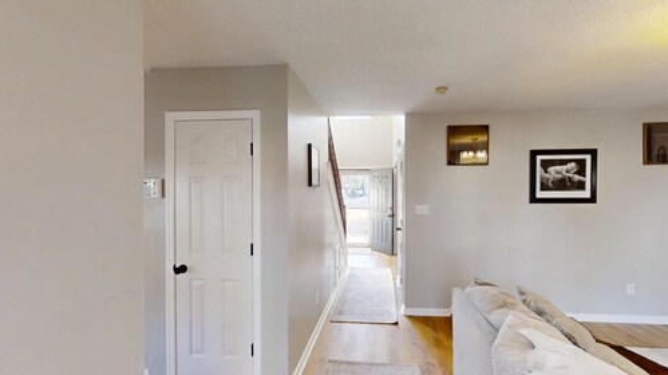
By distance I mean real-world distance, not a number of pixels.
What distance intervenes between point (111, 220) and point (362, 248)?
24.5 ft

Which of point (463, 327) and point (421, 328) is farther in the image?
point (421, 328)

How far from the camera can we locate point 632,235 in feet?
11.0

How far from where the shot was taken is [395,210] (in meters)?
7.09

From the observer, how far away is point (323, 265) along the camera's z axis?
359cm

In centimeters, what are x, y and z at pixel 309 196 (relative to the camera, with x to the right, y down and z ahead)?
(-20, 8, 303)

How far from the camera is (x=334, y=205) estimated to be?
4463mm

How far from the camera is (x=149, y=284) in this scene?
252cm

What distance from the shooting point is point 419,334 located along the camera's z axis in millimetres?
3224

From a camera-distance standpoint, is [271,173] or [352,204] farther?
[352,204]

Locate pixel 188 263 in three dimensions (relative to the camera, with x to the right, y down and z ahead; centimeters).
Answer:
(-103, 55, 247)

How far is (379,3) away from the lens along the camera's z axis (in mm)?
1579

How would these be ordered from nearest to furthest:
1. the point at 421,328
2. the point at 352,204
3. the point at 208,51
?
1. the point at 208,51
2. the point at 421,328
3. the point at 352,204

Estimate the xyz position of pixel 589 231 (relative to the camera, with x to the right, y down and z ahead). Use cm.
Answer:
(286, 48, 344)

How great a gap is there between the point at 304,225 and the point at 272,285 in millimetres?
616

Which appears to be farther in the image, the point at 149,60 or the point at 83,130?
the point at 149,60

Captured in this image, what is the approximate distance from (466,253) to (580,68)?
2.16 metres

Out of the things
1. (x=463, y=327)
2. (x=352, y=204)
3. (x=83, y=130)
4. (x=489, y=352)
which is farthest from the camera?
(x=352, y=204)

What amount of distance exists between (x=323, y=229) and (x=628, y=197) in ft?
11.1

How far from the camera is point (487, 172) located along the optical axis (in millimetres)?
3655

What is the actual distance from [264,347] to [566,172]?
11.6ft

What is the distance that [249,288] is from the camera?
240cm

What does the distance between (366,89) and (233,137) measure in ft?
3.99
